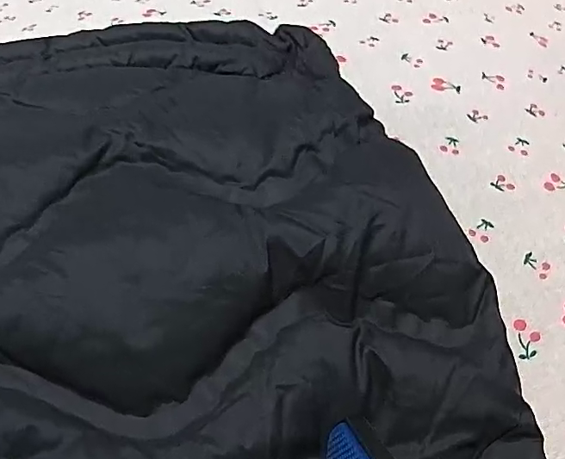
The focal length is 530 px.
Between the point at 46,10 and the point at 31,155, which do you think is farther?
the point at 46,10

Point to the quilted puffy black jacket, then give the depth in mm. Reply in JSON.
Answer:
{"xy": [120, 299], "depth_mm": 136}

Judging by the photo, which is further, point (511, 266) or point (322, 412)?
point (511, 266)

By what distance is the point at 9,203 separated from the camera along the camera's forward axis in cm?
16.0

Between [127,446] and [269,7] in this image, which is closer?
[127,446]

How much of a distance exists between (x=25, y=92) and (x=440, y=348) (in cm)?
19.6

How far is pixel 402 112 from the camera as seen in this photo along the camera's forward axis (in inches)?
11.12

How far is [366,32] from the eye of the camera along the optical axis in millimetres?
332

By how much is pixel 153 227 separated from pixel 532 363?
0.503ft

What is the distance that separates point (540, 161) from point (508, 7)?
164 millimetres

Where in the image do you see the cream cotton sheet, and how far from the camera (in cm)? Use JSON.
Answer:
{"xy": [542, 161], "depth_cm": 25.7}

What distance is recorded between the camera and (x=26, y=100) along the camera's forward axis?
0.208 m

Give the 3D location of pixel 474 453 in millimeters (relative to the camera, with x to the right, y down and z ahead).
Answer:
(54, 57, 128)

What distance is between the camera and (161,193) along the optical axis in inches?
6.31

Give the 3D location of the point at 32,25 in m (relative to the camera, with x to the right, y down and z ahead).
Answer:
(-0.193, -0.173, 0.378)

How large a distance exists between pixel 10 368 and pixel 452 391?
0.399 ft

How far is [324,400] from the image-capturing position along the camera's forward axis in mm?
129

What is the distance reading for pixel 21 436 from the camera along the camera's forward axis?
119 millimetres

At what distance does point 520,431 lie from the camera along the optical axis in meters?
0.129
